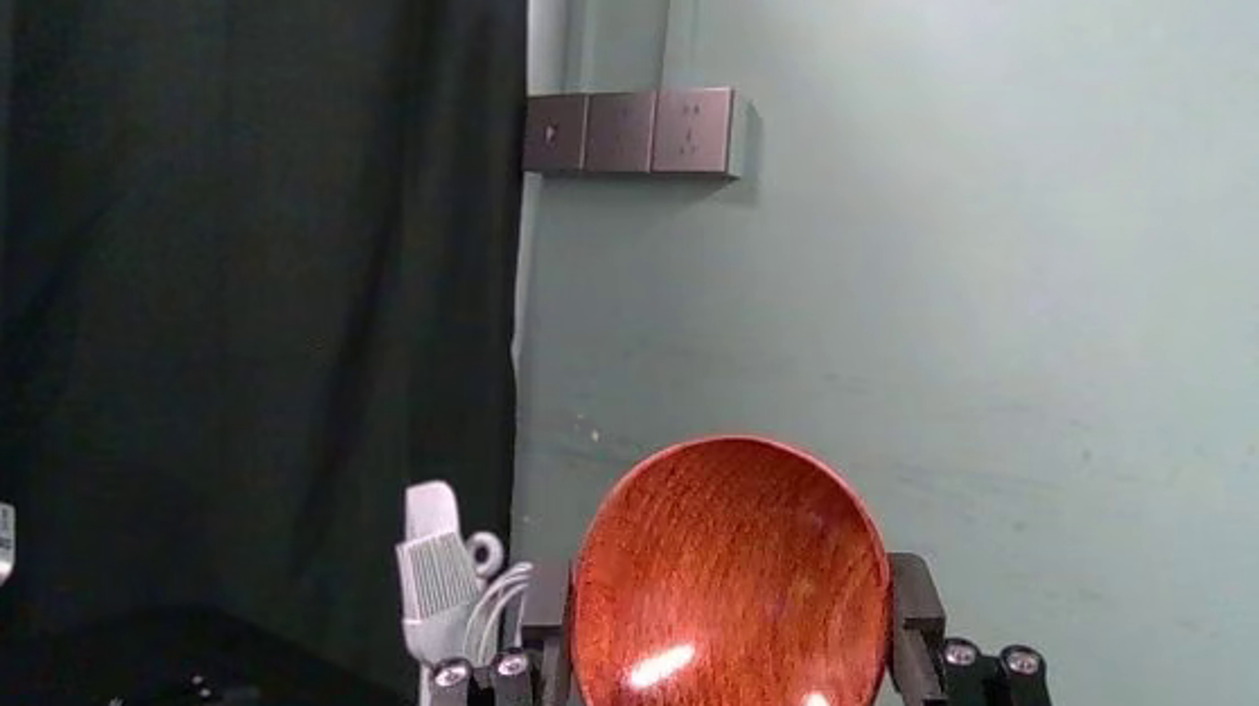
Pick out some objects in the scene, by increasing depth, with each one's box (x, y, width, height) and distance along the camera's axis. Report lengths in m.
1. wall power outlet: [652, 88, 95, 90]; 0.886 m
2. wall power outlet: [584, 90, 73, 84]; 0.933 m

